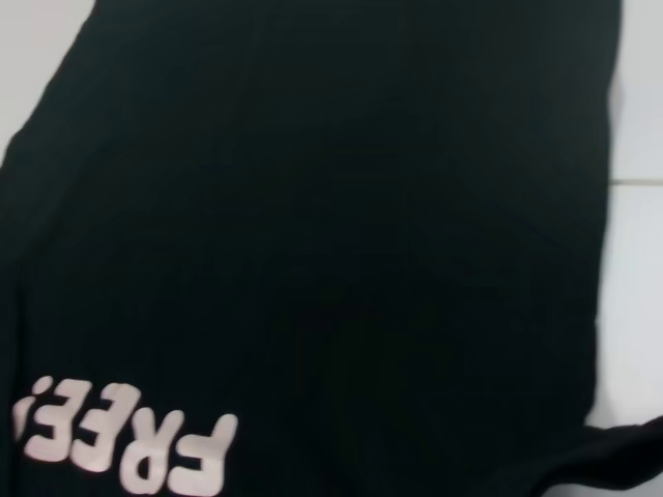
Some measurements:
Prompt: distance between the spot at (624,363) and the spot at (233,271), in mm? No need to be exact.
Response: 235

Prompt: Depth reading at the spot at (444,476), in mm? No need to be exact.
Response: 290

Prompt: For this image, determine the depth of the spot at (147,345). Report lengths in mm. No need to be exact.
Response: 404

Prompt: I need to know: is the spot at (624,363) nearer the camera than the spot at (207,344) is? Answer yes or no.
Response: yes

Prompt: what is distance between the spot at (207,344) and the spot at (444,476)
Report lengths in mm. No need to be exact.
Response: 168

